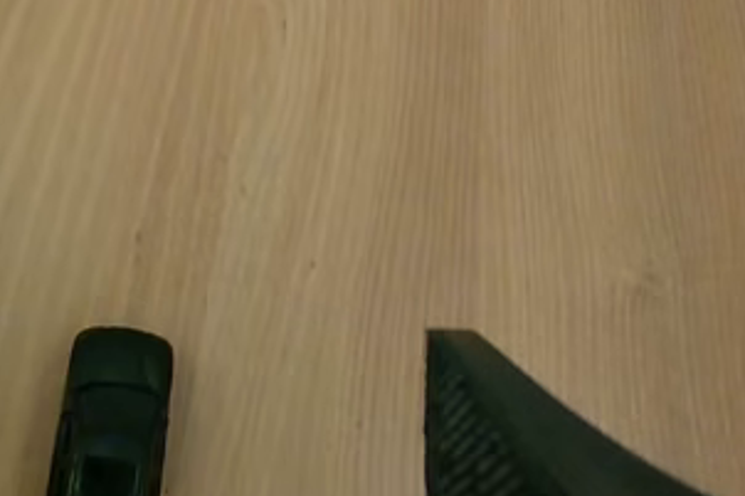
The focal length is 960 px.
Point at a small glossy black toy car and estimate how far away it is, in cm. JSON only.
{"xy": [102, 494], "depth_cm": 22.4}
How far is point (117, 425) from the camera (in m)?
0.234
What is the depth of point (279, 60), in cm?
32.5
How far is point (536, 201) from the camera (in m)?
0.321
